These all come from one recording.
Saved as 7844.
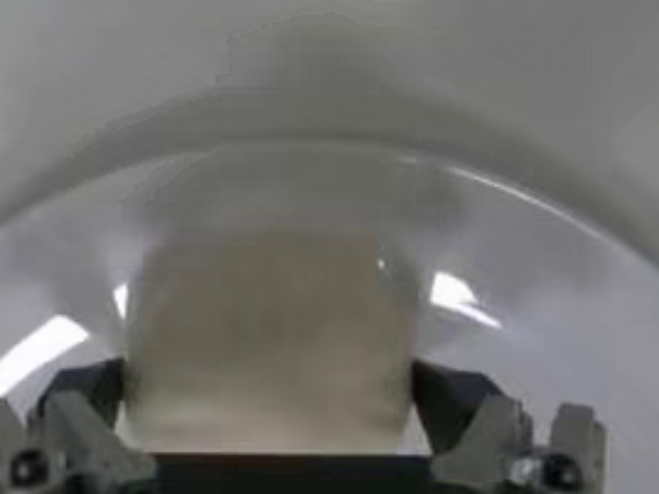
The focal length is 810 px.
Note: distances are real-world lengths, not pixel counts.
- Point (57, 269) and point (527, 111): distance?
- Around 152 mm
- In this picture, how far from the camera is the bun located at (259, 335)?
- Around 197 mm
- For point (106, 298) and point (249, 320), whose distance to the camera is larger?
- Point (106, 298)
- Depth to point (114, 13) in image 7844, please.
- Around 244 mm
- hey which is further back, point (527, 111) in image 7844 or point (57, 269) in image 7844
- Point (527, 111) in image 7844
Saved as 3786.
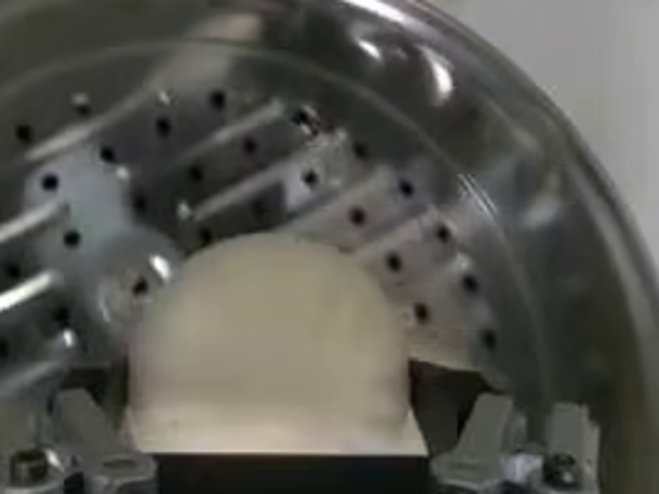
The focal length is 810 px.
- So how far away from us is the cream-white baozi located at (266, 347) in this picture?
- Around 184 mm
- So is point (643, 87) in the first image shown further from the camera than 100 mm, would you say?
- Yes
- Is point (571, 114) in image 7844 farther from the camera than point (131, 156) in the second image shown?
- No
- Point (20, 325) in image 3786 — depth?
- Around 286 mm
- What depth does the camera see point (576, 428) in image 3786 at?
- Around 152 mm
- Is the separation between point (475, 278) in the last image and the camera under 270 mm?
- No
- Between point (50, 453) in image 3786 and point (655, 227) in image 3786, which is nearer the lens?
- Point (50, 453) in image 3786
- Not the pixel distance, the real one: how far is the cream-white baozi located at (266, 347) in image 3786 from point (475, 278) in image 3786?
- Around 169 mm
